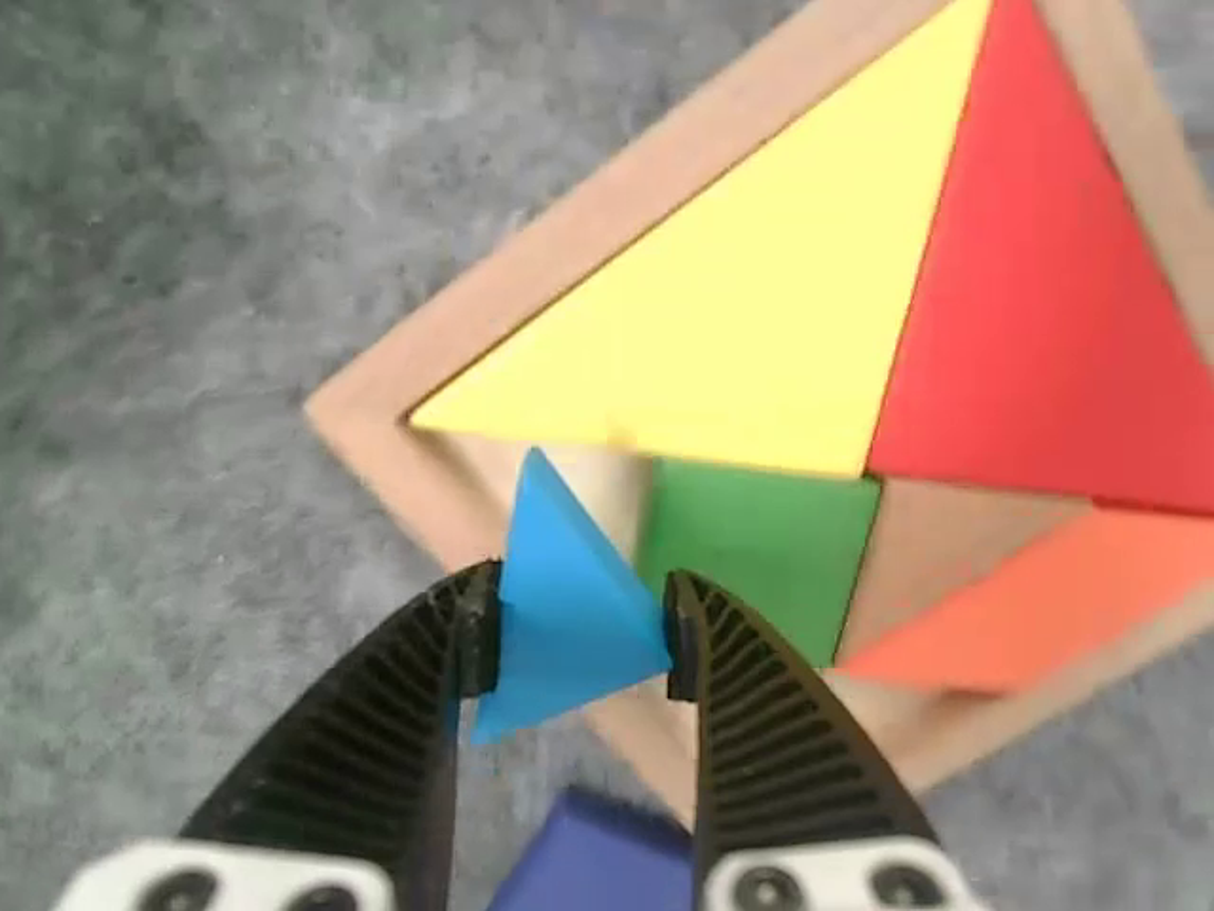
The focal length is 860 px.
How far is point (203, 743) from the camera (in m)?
0.16
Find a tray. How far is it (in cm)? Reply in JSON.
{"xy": [378, 431], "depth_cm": 12.8}
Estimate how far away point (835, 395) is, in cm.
12.7
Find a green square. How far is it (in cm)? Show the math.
Location: (763, 551)
Edge pixels: (642, 536), (859, 575)
Size in pixels = √((859 − 642)² + (575 − 536)²) = 220 px
Physical size ≈ 3.6 cm
Distance from the camera = focal length × physical size / size in pixels = 860 × 3.6 / 220 = 14.1 cm
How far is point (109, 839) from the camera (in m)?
0.16
